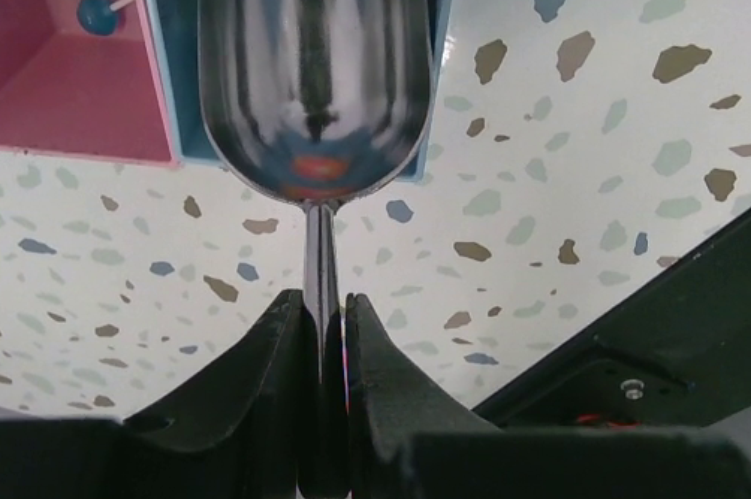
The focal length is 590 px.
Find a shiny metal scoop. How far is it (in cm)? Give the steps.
Pixel: (316, 64)
Edge pixels: (213, 141), (419, 141)
Size in the image = 419 - 213 = 206 px
Physical size ≈ 4.7 cm
Depth = focal length × physical size / size in the image = 590 × 4.7 / 206 = 13.5 cm
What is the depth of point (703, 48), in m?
0.209
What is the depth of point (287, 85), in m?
0.125
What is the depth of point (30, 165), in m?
0.287
